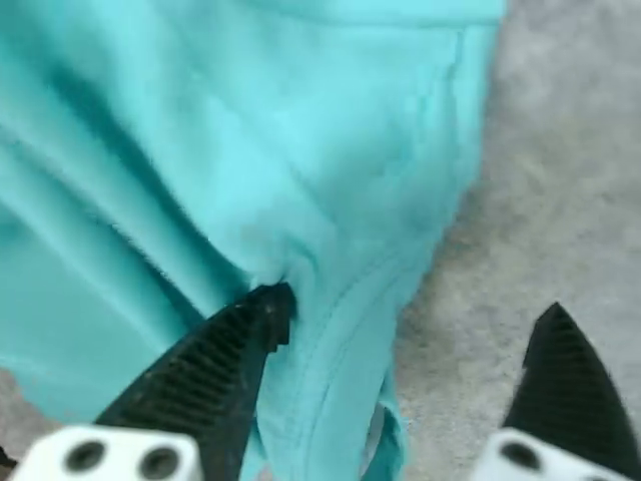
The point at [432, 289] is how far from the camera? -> I'd estimate 5.7 in.
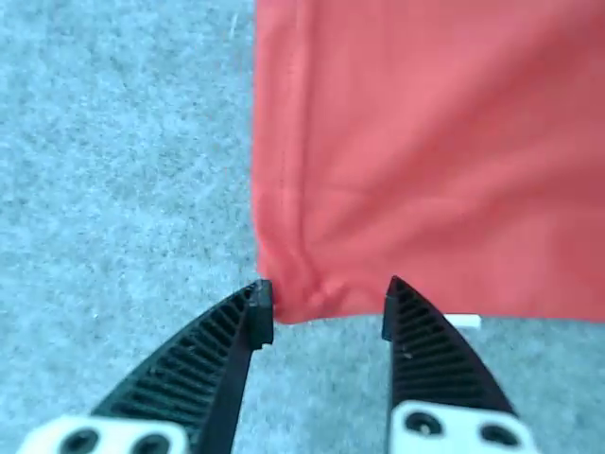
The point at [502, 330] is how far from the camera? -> I'd estimate 6.5 in.
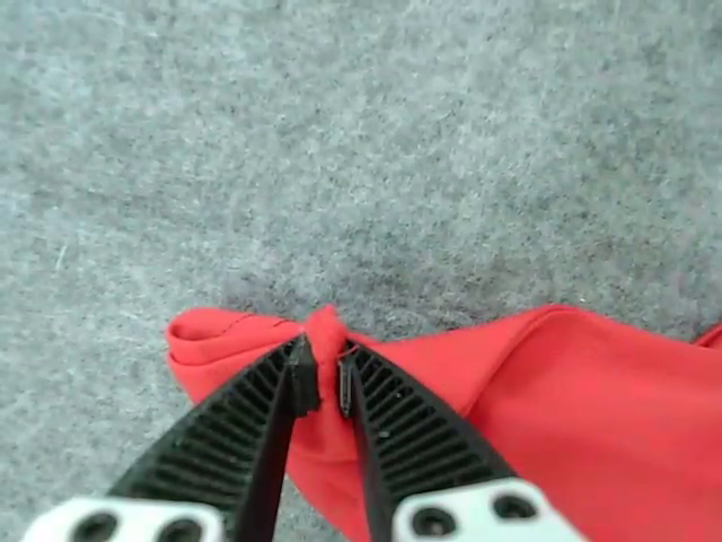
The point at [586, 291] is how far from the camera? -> I'd estimate 5.6 in.
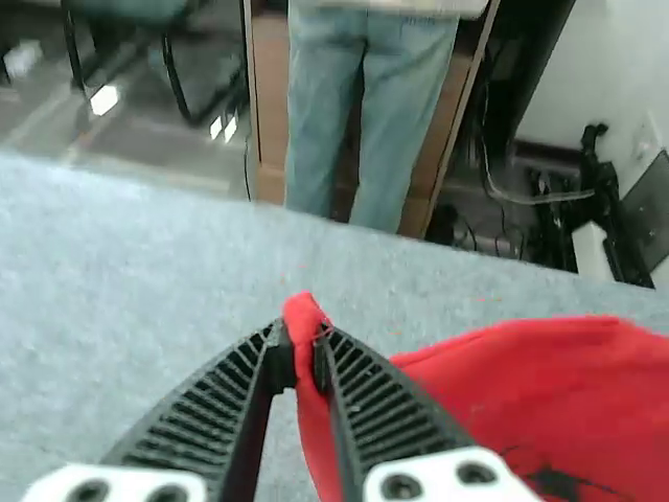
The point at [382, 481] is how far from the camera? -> I'd estimate 2.8 in.
